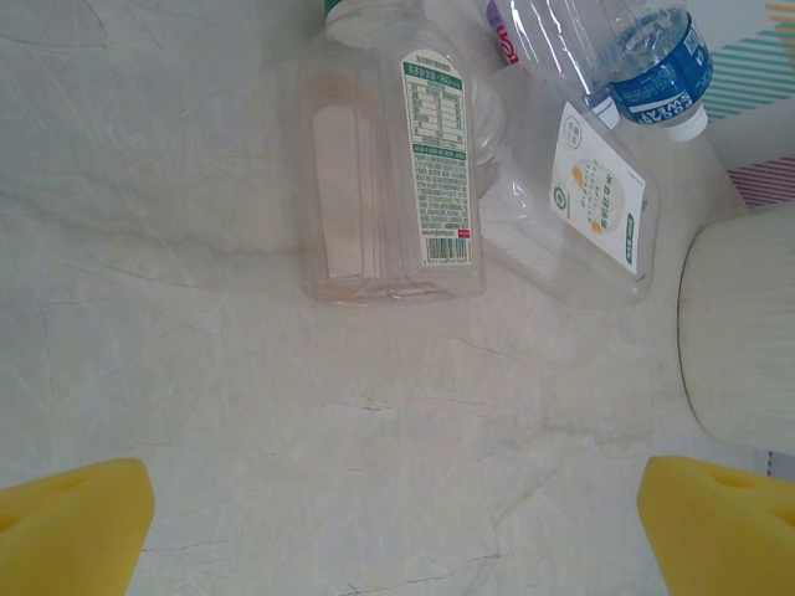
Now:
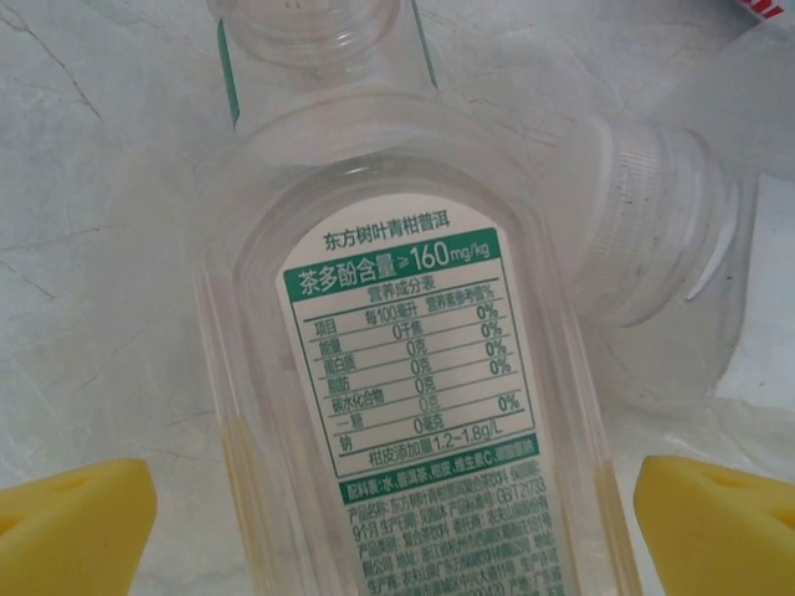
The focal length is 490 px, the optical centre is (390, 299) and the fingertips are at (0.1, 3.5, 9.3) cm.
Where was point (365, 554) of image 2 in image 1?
[417, 172]
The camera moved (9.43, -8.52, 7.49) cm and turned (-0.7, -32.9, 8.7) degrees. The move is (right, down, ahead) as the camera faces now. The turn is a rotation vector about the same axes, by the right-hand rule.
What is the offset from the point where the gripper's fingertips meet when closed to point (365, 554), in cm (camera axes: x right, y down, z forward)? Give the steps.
In image 1: (417, 172)
Lens distortion: small
Corrected for the turn = (417, 172) rotated by (0.7, 32.9, -8.7) degrees = (718, 109)
Parallax in y = 109 - 554 = -445 px
Pixels from centre = 109 - 299 = -190 px
Depth = (focal length × move down - pixels from centre × move ahead) / parallax = (490 × (-8.52) - (-190) × 7.49) / (-445) = (-4174.8 - (-1423.1)) / (-445) = -2751.7 / (-445) = 6.2 cm
Right of the camera = (x - centre x) × depth / focal length = (365 - 390) × 6.2 / 490 = -0.3 cm
Down from the camera = (y - centre y) × depth / focal length = (554 - 299) × 6.2 / 490 = 3.2 cm
From the fingertips = (right, down, depth) - fingertips = (-0.3, 3.2, 6.2) - (0.1, 3.5, 9.3) = (-0.4, -0.3, -3.1) cm
If I closed now, would that point be between the fingertips? maybe
